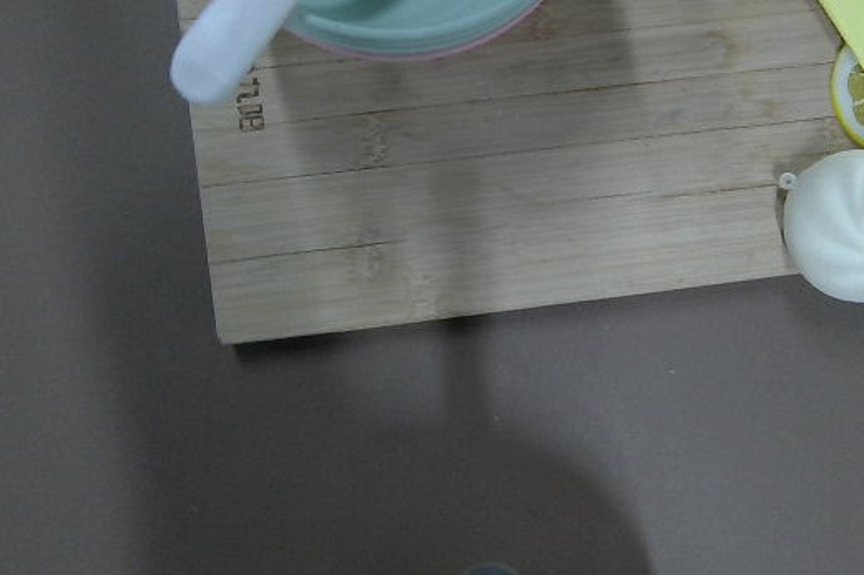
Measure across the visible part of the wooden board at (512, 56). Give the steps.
Actual size ≈ 24.0 cm
Edges: (248, 89), (825, 18)
Apparent size = sqrt((825 - 248)^2 + (89 - 18)^2) = 581 px
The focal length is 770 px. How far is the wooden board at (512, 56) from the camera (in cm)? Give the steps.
Distance from the camera = focal length * actual size / apparent size = 770 * 24.0 / 581 = 31.8 cm
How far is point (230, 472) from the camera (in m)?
0.318
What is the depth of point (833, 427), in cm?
32.7
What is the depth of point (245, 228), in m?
0.311
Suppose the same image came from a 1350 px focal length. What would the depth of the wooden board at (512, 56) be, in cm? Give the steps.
Distance from the camera = focal length * actual size / apparent size = 1350 * 24.0 / 581 = 55.8 cm
